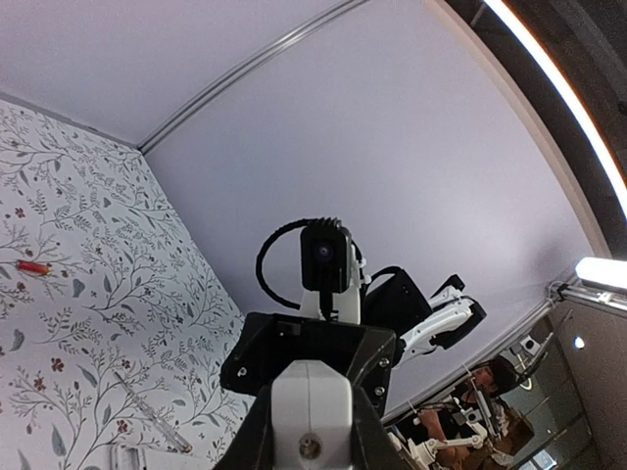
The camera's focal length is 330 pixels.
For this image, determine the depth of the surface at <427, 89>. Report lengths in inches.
Approximately 32.0 in.
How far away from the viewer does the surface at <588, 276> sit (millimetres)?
Approximately 596 mm.
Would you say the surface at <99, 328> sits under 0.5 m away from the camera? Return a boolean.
True
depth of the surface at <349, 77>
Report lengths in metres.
Approximately 0.830 m.
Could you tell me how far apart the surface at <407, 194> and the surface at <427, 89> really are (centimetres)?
Approximately 29.9 cm.
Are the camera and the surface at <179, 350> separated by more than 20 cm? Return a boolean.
True
